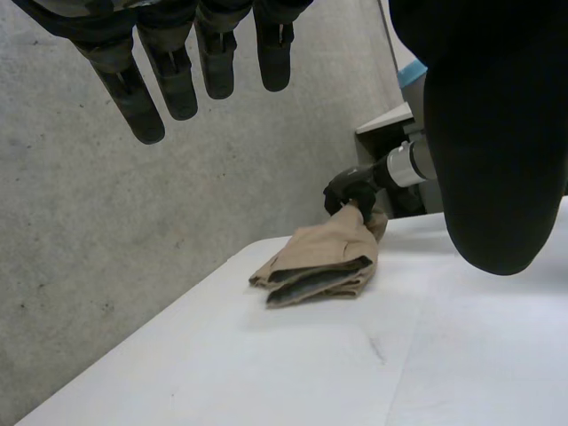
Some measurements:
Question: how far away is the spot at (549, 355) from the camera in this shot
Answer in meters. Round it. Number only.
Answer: 0.31

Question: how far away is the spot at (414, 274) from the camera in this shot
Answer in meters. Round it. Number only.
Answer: 0.52

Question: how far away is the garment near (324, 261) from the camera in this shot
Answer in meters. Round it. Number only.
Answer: 0.52

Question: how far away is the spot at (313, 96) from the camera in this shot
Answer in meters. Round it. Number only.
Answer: 1.44

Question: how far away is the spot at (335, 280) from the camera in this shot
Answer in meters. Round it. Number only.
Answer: 0.54

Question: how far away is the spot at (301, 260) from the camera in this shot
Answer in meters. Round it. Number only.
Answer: 0.54

